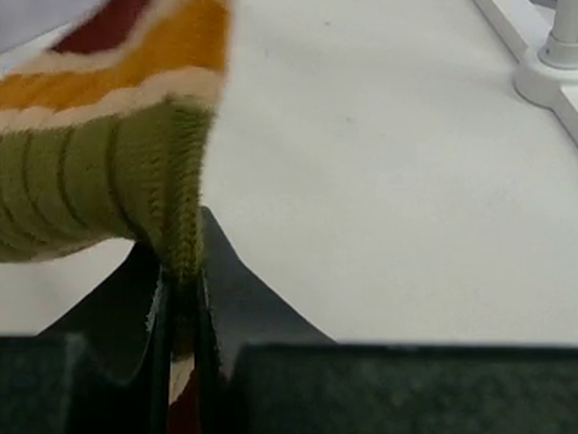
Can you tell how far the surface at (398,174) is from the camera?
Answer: Depth: 456 mm.
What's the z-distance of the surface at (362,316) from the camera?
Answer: It's roughly 376 mm from the lens.
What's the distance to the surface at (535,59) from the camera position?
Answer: 503 mm.
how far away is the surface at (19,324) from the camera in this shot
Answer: It's roughly 373 mm from the lens.
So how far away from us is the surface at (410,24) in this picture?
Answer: Maybe 598 mm.
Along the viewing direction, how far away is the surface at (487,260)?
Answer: It's roughly 403 mm from the lens.
